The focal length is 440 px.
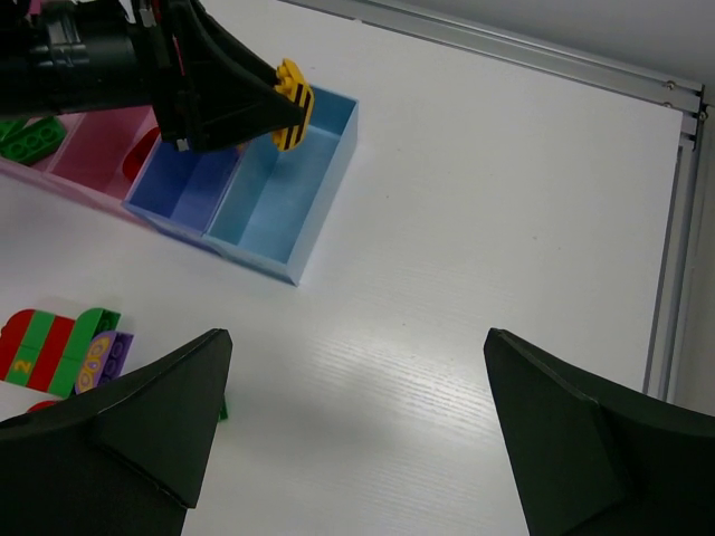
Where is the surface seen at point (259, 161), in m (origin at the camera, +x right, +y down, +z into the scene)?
(-0.098, -0.104, 0.407)

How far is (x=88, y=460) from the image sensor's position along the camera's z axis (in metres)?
0.071

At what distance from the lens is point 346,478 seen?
0.383m

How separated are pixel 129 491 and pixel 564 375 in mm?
92

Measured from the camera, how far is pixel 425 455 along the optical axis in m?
0.388

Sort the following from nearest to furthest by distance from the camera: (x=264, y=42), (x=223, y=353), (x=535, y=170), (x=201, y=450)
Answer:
(x=201, y=450) → (x=223, y=353) → (x=535, y=170) → (x=264, y=42)

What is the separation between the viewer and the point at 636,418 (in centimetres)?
7.1

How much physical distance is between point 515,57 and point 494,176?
15.0cm

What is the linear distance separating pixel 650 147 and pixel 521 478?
472 millimetres

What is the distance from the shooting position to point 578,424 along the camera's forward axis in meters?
0.086

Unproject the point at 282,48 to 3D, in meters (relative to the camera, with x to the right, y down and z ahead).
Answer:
(-0.093, -0.249, 0.483)

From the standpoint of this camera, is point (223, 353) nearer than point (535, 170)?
Yes

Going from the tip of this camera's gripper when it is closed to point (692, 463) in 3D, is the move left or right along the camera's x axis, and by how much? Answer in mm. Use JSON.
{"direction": "right", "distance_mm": 45}

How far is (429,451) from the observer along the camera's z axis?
38.9 centimetres

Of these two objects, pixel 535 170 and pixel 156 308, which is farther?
pixel 535 170

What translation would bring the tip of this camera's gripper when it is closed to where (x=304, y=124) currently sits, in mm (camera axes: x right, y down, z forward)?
(-46, -139, 198)

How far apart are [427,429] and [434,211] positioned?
208 mm

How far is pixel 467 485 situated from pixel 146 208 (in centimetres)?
37.5

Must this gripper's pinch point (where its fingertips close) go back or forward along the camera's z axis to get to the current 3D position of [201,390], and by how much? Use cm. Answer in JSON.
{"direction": "back", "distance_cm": 2.9}

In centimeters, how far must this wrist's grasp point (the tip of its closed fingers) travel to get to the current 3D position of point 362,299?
27.0

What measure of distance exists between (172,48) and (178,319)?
0.792 feet

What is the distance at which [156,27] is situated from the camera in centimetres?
24.9

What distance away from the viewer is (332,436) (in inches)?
15.38

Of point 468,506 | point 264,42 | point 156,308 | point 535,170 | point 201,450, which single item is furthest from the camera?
point 264,42

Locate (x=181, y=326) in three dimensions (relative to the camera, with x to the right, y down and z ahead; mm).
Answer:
(-173, 50, 411)

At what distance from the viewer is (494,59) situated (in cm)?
48.5
